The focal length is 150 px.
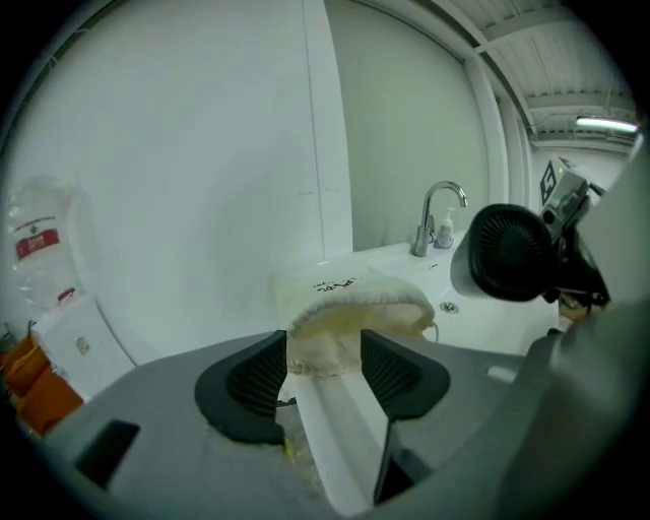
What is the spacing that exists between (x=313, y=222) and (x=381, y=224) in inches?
14.74

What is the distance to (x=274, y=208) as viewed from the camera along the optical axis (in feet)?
1.232

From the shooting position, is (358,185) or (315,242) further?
(358,185)

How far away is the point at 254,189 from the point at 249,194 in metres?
0.018

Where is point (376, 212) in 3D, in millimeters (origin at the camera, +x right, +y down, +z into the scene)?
(218, -198, 633)

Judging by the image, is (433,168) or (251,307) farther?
(433,168)

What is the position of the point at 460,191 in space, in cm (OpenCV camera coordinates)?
(38.8, -19.3, 33.6)

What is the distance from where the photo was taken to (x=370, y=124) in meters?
0.514

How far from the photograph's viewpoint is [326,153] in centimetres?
36.8

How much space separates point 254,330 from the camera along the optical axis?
0.456 metres

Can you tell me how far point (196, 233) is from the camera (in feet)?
1.076

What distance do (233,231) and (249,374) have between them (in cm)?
38.7

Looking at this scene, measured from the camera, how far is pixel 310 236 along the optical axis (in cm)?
42.4

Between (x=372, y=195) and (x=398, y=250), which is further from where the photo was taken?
(x=372, y=195)

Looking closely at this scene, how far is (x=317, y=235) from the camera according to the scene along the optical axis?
429 millimetres

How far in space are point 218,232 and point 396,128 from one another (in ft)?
2.735

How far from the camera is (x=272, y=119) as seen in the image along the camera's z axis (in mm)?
301

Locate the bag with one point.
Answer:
(344, 300)
